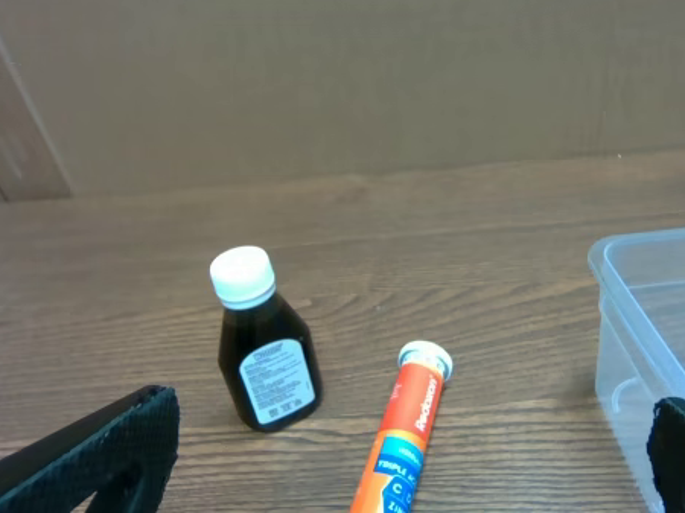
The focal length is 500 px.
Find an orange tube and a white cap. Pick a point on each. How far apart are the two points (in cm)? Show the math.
Orange tube: pixel (396, 462), depth ≈ 24.0 cm
White cap: pixel (244, 276), depth ≈ 25.1 cm
Offset across the image ≈ 11.9 cm
Depth offset = 25.1 − 24.0 = 1.1 cm
Total distance = √(offset across the image² + depth offset²) = √(11.9² + 1.1²) = 12.0 cm
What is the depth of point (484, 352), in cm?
33.6
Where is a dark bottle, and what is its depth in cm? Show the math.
Position in the image: (267, 355)
Edges: (219, 348), (306, 326)
Apparent span = √((306 − 219)² + (348 − 326)²) = 90 px
Real span ≈ 4.7 cm
Distance = focal length × real span ÷ apparent span = 500 × 4.7 ÷ 90 = 26.1 cm
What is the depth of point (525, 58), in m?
0.548
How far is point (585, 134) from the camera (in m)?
0.596
